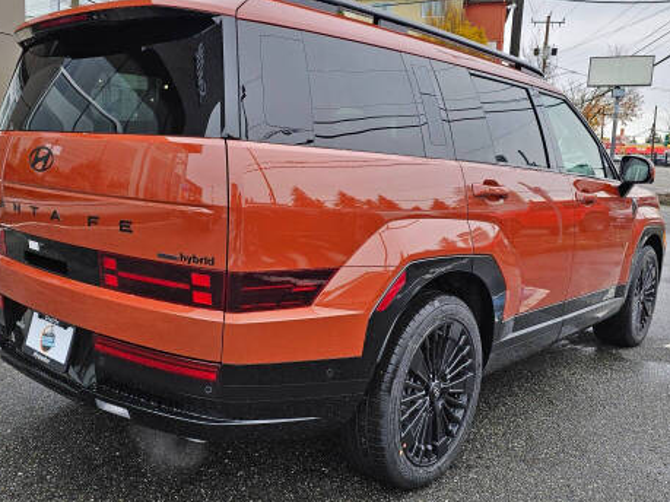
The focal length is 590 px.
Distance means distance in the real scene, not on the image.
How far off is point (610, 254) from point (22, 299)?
3.31 metres

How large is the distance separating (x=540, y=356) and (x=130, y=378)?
3.16 metres

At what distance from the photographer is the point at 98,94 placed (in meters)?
2.03

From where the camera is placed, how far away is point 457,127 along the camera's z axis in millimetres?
2576

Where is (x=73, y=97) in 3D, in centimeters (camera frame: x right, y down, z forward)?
(-96, -57, 210)

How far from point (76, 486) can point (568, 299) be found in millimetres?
2621

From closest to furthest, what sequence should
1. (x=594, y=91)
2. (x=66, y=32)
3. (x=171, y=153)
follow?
(x=171, y=153)
(x=66, y=32)
(x=594, y=91)

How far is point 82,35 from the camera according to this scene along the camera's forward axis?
7.12 feet

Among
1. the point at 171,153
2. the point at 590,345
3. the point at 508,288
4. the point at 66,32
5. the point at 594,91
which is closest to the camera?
the point at 171,153

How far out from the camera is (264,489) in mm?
2321

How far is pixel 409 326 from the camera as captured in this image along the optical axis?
2241 millimetres

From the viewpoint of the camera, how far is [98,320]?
193cm

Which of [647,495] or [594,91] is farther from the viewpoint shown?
[594,91]

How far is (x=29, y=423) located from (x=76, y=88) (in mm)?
1570

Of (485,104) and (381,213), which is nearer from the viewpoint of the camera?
(381,213)

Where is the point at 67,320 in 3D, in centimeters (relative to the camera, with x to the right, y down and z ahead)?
(-94, 24, 203)

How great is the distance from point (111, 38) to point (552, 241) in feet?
7.45

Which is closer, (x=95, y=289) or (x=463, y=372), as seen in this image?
(x=95, y=289)

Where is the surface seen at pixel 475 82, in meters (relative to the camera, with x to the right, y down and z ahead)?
(0.66, -0.80, 2.82)

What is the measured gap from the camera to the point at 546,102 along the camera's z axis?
11.4 feet

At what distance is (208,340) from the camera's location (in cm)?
176

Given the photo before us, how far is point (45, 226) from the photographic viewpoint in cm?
207

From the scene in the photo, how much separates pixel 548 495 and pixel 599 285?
1.67 metres
